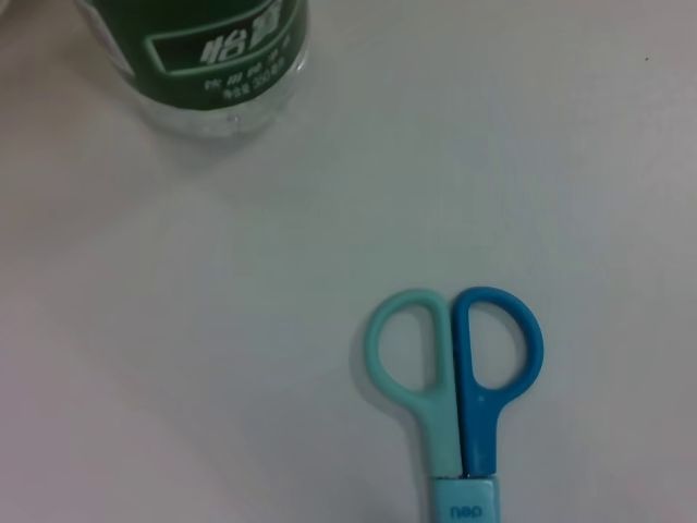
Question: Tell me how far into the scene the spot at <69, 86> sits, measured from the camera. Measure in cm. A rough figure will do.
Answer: about 22 centimetres

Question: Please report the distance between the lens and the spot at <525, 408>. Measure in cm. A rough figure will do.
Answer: about 20 centimetres

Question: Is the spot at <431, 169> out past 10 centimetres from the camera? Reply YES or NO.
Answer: YES

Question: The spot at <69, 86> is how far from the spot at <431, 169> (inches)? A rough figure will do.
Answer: about 5 inches

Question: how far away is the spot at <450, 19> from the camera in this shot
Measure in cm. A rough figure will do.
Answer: about 23 centimetres

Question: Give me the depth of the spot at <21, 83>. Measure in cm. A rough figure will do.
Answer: about 22 centimetres

